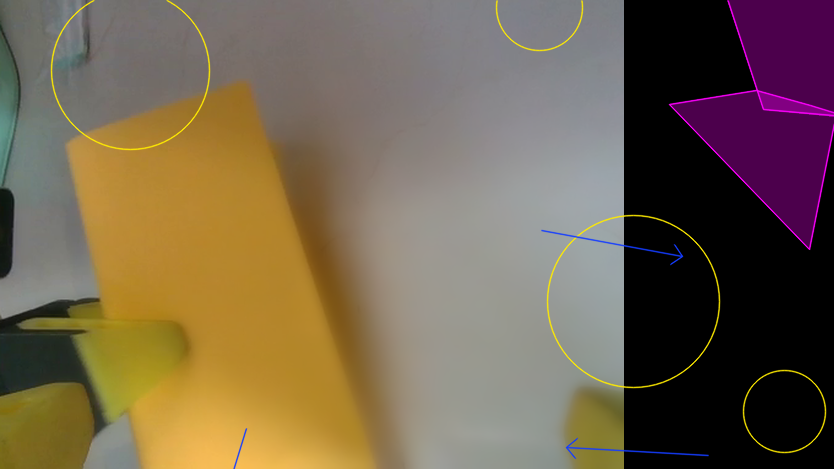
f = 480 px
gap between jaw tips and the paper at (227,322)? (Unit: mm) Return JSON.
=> {"estimate_mm": 106}
